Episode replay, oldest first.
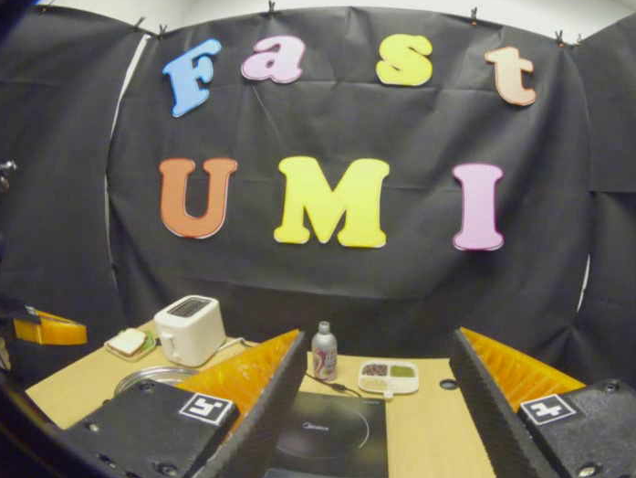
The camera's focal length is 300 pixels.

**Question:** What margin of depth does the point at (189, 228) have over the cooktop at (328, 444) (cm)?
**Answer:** 52.3 cm

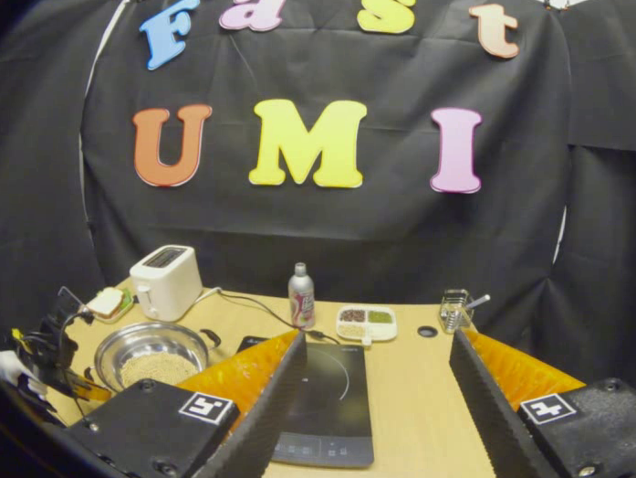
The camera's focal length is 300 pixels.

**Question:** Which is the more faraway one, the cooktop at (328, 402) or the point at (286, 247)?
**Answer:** the point at (286, 247)

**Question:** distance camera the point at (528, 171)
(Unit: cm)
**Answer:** 73.1 cm

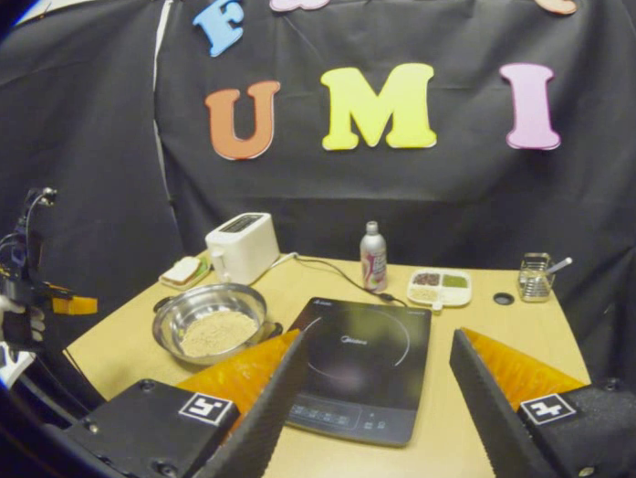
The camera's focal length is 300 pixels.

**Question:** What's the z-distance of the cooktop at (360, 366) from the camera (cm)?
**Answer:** 45.5 cm

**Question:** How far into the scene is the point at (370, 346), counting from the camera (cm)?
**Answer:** 49.7 cm

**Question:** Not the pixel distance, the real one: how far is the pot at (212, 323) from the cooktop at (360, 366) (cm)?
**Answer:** 38.0 cm

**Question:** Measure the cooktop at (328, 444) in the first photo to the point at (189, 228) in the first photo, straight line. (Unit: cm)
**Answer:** 82.9 cm

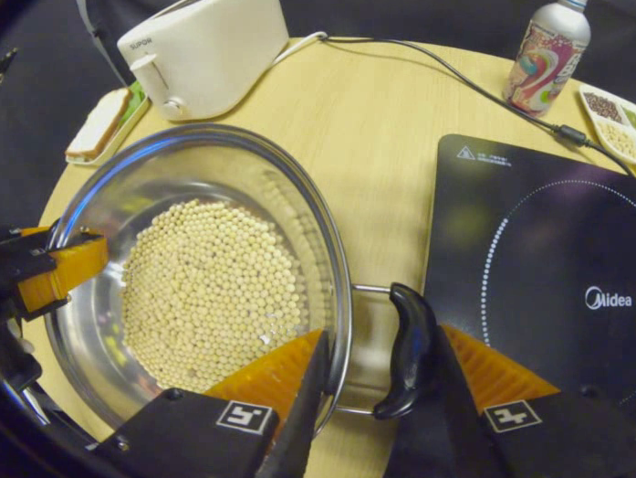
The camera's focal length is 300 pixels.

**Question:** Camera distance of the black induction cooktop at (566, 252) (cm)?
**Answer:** 14.6 cm

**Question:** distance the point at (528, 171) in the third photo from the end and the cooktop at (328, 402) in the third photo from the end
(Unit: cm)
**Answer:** 90.9 cm

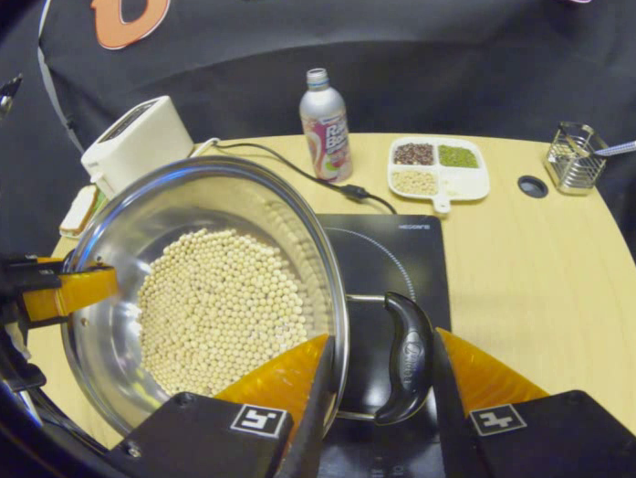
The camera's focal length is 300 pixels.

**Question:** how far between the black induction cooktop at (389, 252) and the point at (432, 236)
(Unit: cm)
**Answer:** 5.3 cm

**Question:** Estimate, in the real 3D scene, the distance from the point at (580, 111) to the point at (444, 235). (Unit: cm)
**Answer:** 52.2 cm

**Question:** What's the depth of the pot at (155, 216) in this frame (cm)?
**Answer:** 24.1 cm

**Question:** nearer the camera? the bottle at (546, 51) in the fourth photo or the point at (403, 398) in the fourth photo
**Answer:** the point at (403, 398) in the fourth photo

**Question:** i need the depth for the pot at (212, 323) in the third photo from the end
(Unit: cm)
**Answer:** 65.2 cm

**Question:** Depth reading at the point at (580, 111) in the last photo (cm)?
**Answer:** 39.6 cm

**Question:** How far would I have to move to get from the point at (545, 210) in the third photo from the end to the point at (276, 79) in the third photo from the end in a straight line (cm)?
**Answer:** 95.7 cm

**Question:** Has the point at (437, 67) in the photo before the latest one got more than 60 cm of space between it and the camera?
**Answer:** no

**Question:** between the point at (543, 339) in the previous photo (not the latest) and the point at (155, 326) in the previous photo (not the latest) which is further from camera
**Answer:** the point at (155, 326) in the previous photo (not the latest)

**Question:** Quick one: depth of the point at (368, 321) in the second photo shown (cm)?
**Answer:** 74.7 cm

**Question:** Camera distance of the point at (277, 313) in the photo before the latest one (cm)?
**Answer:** 20.1 cm

